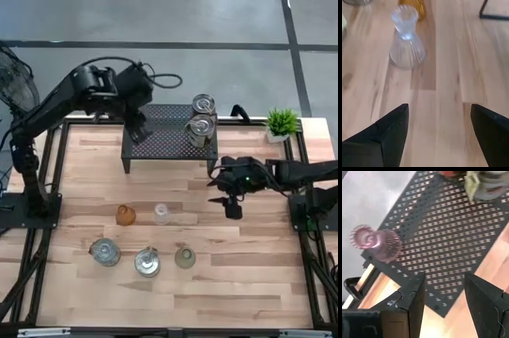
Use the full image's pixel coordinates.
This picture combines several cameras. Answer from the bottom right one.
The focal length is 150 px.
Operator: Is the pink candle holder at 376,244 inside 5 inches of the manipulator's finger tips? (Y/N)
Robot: N.
